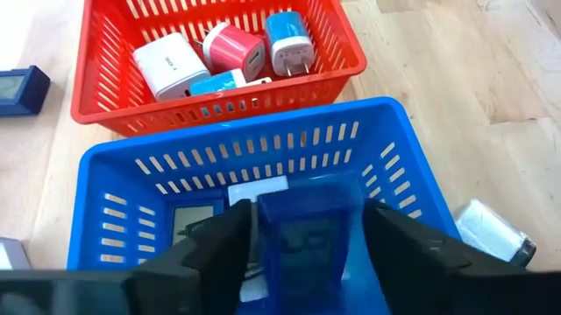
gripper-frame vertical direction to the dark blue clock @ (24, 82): Up.
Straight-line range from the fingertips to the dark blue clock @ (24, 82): 23 centimeters.
